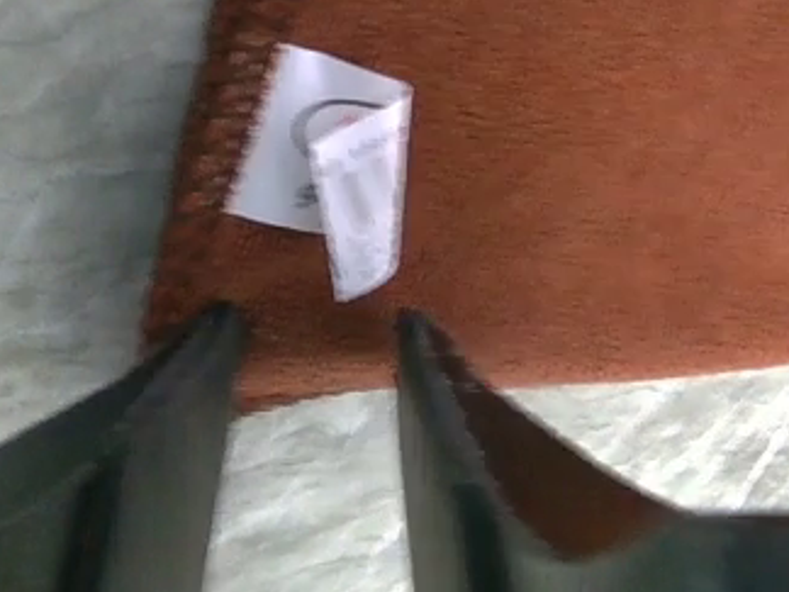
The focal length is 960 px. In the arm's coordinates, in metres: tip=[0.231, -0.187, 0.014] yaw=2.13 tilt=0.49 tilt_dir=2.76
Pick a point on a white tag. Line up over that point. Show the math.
White tag: pixel (356, 159)
Spot straight below the gripper: (296, 308)
Offset right in the image ≈ 0.009 m
Offset up in the image ≈ 0.027 m
Image right, in the arm's axes = (cos(yaw), sin(yaw)) = (cos(2.13), sin(2.13)) = (-0.531, 0.848)
Image up, in the arm's axes = (-sin(yaw), cos(yaw)) = (-0.848, -0.531)
Move = offset right * image right + offset up * image up = 0.009 * (-0.531, 0.848) + 0.027 * (-0.848, -0.531) = (-0.028, -0.007) m
Target = tip + move = (0.231, -0.187) + (-0.028, -0.007) = (0.203, -0.194) m
Length of the move = sqrt((-0.028)^2 + (-0.007)^2) = 0.029 m
Lined up to begin with (within 0.02 m)? 0.029 >= 0.02, so no
